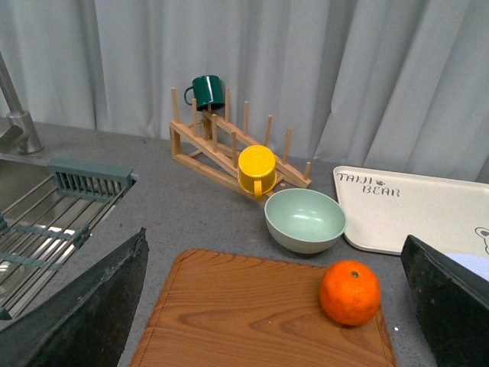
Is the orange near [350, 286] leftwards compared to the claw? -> no
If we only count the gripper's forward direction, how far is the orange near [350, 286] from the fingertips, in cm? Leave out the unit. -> 17.6
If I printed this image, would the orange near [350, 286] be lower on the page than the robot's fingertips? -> yes
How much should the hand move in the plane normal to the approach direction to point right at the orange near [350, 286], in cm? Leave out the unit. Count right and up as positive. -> [11.7, -21.6]
